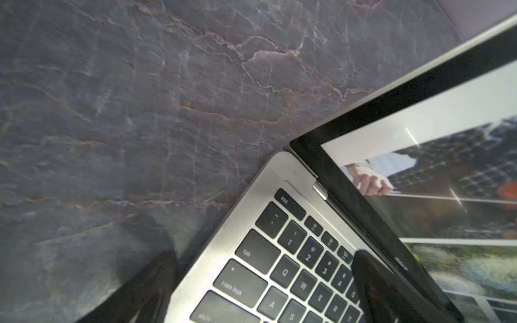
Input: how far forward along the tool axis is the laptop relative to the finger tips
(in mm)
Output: About 12 millimetres along the axis.
